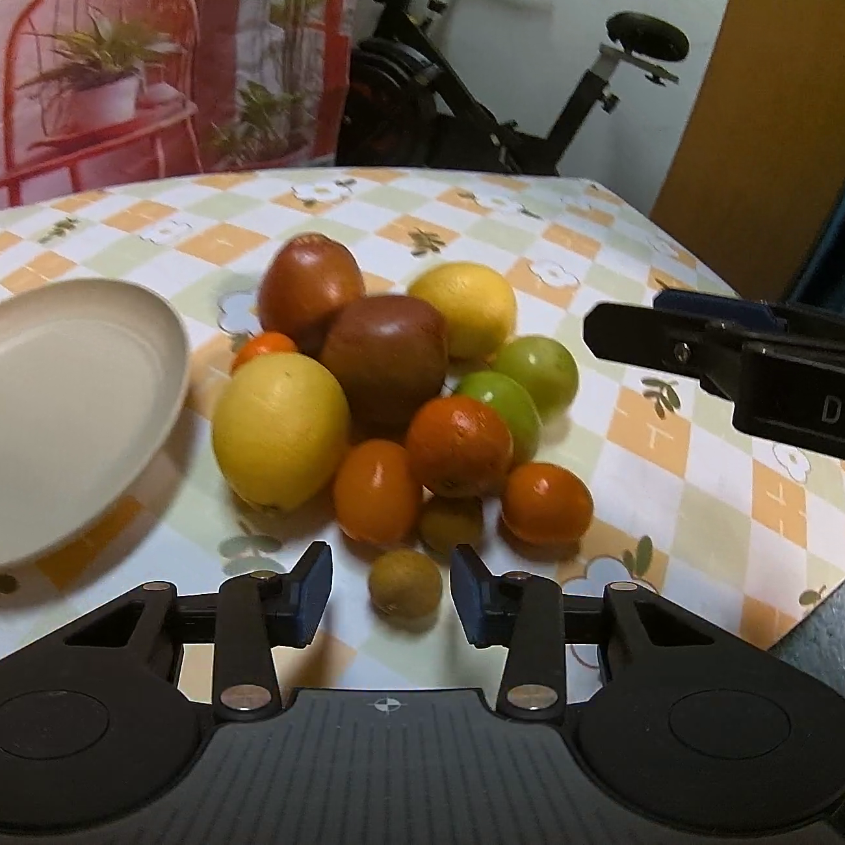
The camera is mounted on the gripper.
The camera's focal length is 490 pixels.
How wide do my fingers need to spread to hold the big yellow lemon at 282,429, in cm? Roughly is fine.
5

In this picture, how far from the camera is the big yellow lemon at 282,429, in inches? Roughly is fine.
7

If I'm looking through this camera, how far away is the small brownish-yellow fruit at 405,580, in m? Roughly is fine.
0.16

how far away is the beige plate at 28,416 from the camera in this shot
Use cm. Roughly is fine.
21

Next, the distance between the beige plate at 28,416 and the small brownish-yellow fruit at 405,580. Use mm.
211

